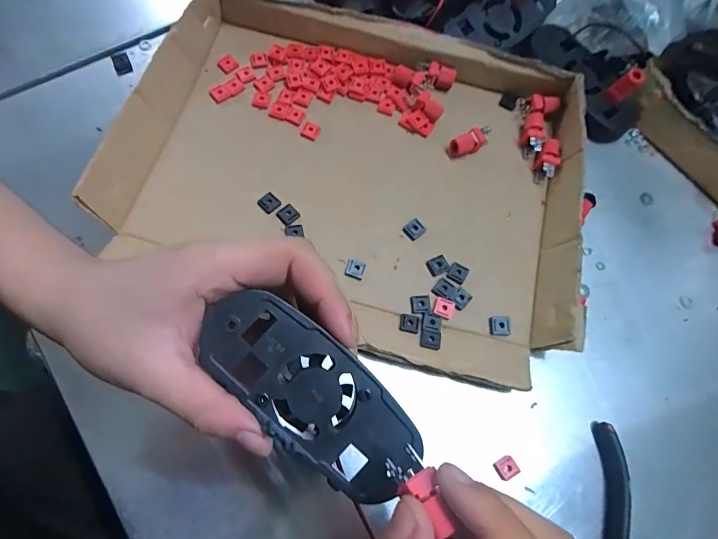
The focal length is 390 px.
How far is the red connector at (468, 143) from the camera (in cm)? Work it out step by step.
Opposite edges: (447, 154), (490, 130)
Actual size ≈ 4.0 cm
Apparent size = √((490 − 447)² + (154 − 130)²) = 49 px
Depth = focal length × actual size ÷ apparent size = 390 × 4.0 ÷ 49 = 31.8 cm
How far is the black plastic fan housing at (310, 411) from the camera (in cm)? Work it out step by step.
Opposite edges: (210, 304), (399, 494)
Actual size ≈ 11.7 cm
Apparent size = √((399 − 210)² + (494 − 304)²) = 268 px
Depth = focal length × actual size ÷ apparent size = 390 × 11.7 ÷ 268 = 17.0 cm
